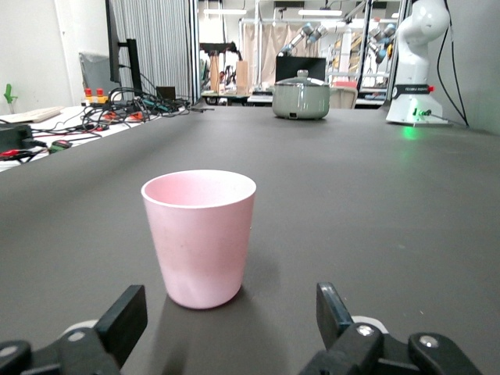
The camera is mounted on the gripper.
In reality, the cup is 6.4 centimeters wide.
The distance from the camera to the cup is 17.7 centimeters.
The estimate for the length of the cup is 9.9 centimeters.
